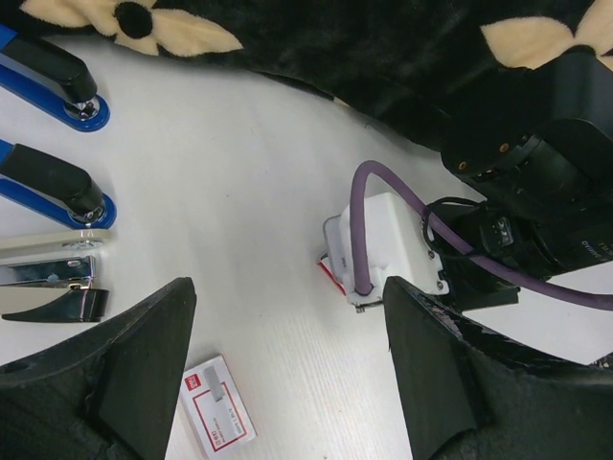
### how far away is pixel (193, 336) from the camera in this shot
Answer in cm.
The range from the camera to pixel (193, 336) is 33.0 cm.

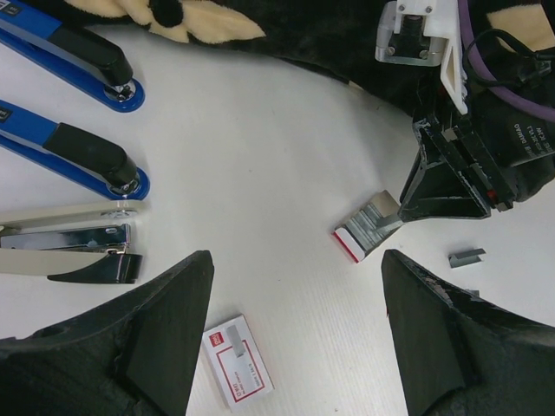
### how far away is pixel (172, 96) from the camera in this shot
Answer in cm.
The range from the camera to pixel (172, 96) is 38.2 cm.

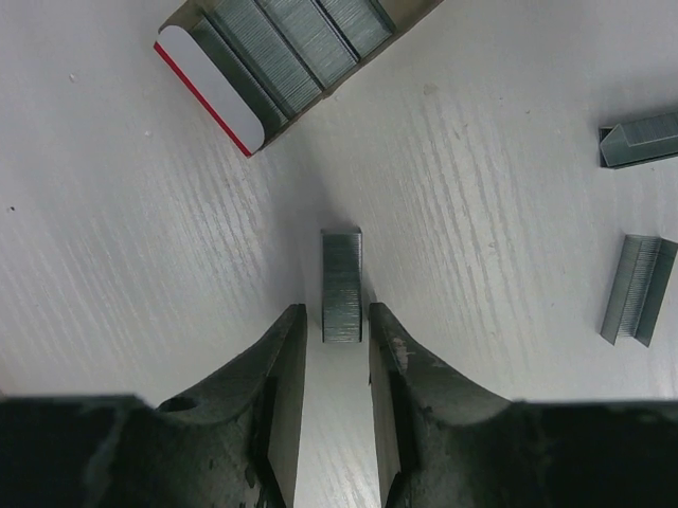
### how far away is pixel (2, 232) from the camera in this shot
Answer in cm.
The range from the camera to pixel (2, 232) is 14.1 cm.

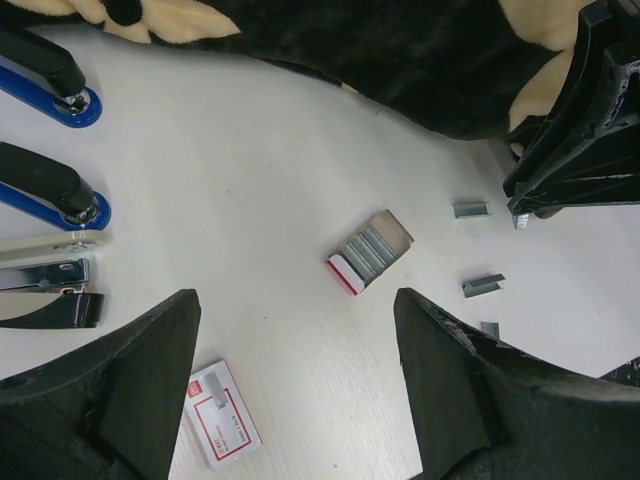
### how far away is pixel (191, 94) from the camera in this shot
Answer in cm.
The range from the camera to pixel (191, 94) is 37.8 cm.

